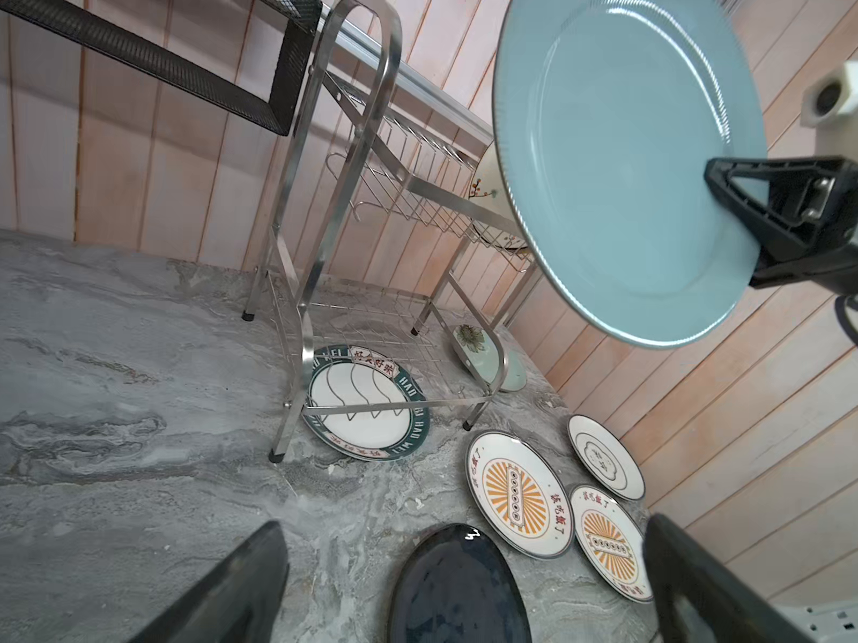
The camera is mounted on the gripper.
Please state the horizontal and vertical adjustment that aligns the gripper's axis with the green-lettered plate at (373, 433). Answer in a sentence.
It's 4.8in to the left and 10.0in down in the gripper's frame.
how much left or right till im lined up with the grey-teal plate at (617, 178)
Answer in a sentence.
Relative to the jaws, the side-to-side position of the grey-teal plate at (617, 178) is 3.7in to the right.
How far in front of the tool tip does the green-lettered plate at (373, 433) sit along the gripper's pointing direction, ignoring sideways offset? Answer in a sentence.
For the fingertips to be even with the green-lettered plate at (373, 433), the arm must advance 12.9in.
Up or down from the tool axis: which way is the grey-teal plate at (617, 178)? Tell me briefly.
The gripper should go up.
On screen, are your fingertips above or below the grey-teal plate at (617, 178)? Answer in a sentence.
The fingertips appear below the grey-teal plate at (617, 178) in the 2D image.
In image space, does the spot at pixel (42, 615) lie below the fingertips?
Yes.
